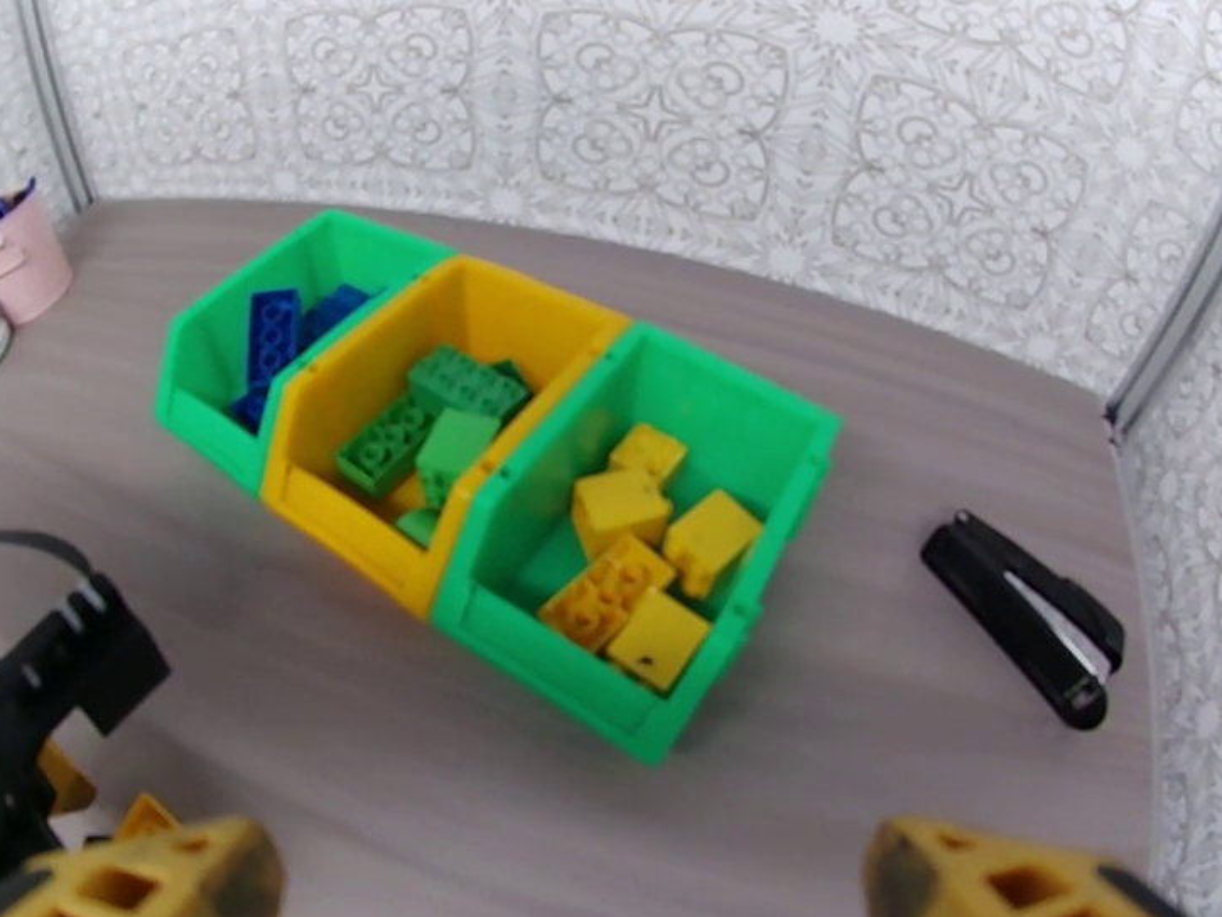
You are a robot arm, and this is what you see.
When the yellow brick at x=706, y=539 is spotted before the black stapler at x=1048, y=625 during a straight side-to-side glance across the photo, toward which side, left or right, is the glance moving?
right
Which vertical line of a 3x3 composition grid lies farther from the black stapler at x=1048, y=625: right or left?
left
